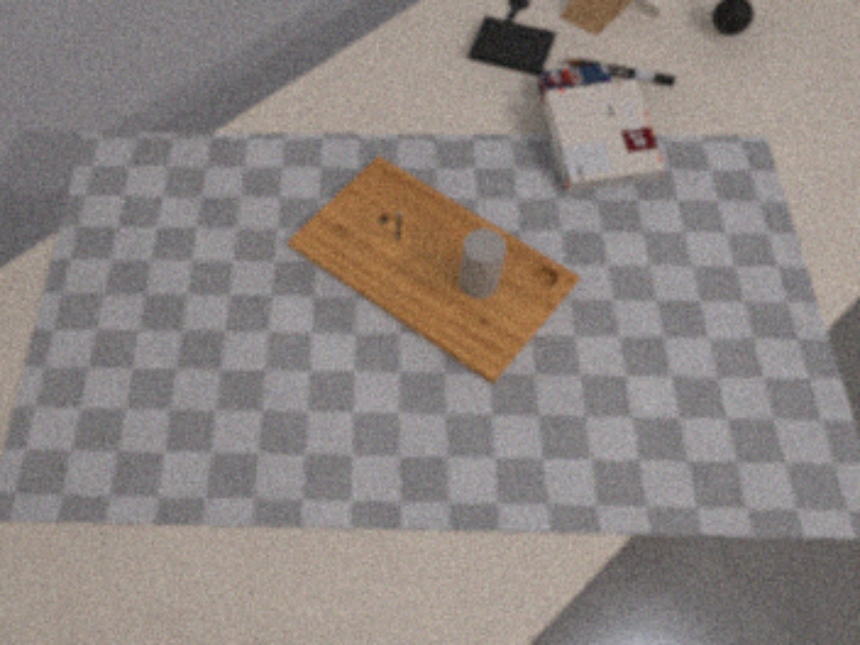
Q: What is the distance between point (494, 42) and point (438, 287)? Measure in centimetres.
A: 31
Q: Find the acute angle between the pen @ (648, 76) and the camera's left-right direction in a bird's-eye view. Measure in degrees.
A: 14
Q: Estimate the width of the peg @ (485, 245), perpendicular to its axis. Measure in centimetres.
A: 3
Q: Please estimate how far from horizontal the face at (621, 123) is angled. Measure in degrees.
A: 13
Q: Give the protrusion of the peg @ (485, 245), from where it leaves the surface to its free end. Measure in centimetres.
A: 5
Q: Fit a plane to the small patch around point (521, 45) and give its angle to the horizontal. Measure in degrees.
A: 0
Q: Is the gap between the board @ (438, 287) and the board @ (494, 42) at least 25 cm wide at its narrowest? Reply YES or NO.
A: NO.
